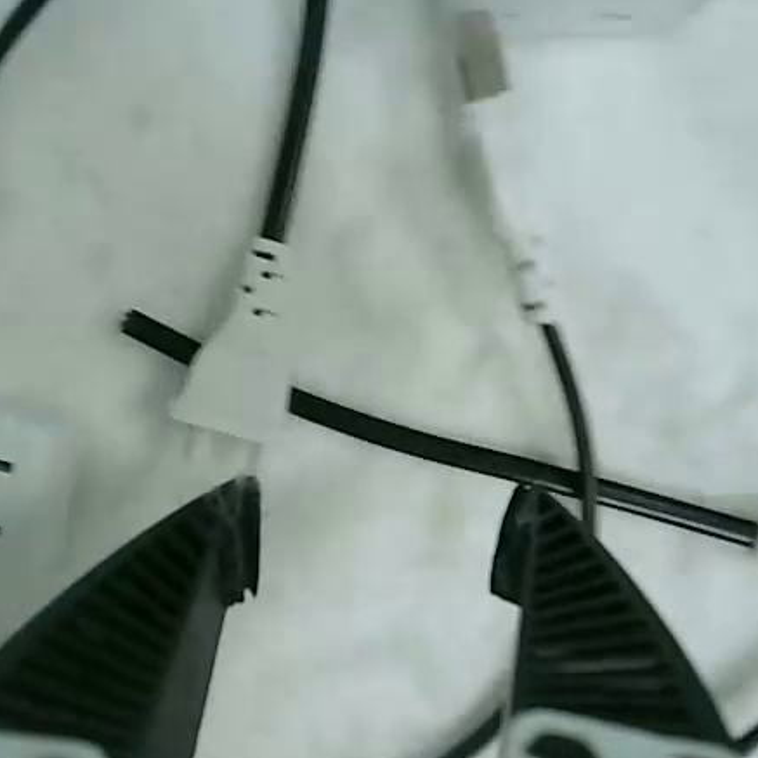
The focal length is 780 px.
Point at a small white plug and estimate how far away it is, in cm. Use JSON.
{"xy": [235, 396], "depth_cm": 15.5}
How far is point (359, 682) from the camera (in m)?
0.161
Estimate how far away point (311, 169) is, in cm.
15.3
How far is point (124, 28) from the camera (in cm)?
15.2
